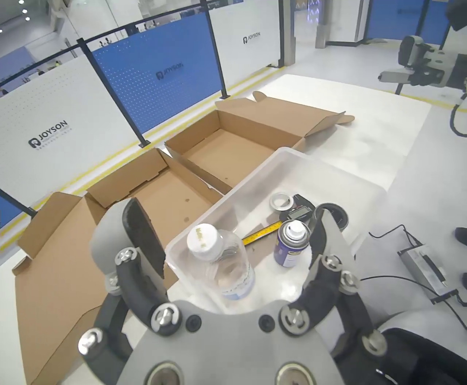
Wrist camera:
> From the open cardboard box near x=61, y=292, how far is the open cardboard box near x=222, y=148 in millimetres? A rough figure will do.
~505 mm
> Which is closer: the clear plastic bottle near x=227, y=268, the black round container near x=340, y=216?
the clear plastic bottle
